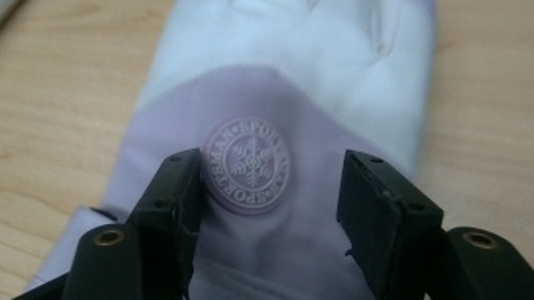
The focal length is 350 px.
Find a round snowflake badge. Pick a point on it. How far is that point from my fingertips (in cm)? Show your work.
Where the fingertips would meet: at (264, 183), depth ≈ 11.2 cm
Round snowflake badge: at (247, 165), depth ≈ 9.4 cm
Forward = object depth − fingertip depth = 9.4 − 11.2 = -1.8 cm
Right of the fingertips ≈ -0.6 cm
Down from the fingertips ≈ -0.6 cm
Straight-line distance = √(forward² + right² + down²) = √((-1.8)² + (-0.6)² + (-0.6)²) = 2.0 cm
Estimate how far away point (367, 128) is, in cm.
9.9
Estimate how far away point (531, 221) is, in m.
0.12
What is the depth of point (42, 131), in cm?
16.4
